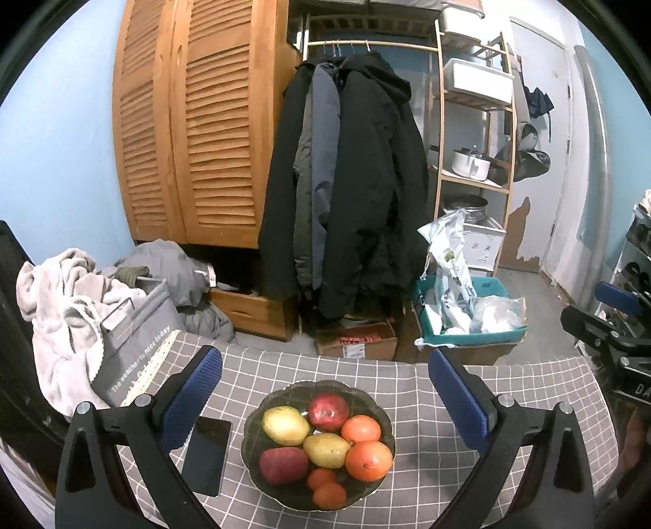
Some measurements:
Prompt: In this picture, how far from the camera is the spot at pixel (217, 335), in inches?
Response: roughly 35.8 in

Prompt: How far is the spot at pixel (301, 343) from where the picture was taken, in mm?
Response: roughly 1018 mm

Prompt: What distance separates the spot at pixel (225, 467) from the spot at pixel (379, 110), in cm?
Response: roughly 82.9 cm

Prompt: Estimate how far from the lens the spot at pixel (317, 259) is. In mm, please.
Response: roughly 665 mm

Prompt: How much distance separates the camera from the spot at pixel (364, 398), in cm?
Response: roughly 38.7 cm

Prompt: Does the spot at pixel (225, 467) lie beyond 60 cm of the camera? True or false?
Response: false

